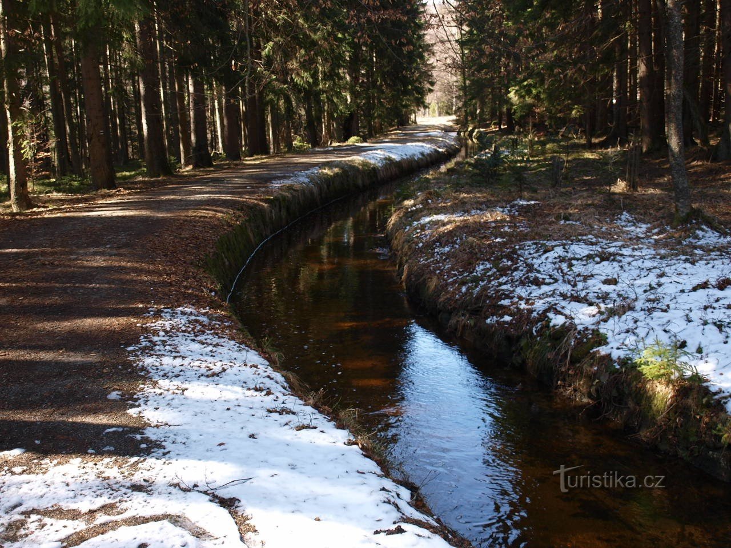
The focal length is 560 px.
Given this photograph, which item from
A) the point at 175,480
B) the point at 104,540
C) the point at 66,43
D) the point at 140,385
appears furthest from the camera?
the point at 66,43

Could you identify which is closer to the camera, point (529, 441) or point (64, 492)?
point (64, 492)

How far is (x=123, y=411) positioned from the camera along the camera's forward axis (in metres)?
5.05

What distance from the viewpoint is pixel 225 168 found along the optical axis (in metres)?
21.9

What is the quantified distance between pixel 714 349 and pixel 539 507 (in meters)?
2.79

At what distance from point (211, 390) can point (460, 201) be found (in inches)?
394

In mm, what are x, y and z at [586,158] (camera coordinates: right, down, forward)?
(7831, -4092, 19953)

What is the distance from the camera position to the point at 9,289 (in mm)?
7957

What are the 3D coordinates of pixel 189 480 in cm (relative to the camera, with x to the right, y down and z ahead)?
(-129, 152, 413)

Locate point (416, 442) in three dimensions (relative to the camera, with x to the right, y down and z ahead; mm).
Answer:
(550, 1837, 6137)

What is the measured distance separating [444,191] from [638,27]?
769 centimetres

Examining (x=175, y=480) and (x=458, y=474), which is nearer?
(x=175, y=480)

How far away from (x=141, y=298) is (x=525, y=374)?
5.51 metres

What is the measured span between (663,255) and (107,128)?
45.8 ft

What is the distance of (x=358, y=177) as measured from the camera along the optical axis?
933 inches

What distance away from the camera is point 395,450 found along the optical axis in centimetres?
596

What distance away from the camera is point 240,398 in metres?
5.61

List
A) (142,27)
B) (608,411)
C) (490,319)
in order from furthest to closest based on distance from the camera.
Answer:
1. (142,27)
2. (490,319)
3. (608,411)

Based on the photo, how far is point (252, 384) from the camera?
19.7 feet

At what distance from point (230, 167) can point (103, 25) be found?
29.8ft

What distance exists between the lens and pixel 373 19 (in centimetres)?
721

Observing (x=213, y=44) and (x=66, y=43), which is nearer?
(x=213, y=44)

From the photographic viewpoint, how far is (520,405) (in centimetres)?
704
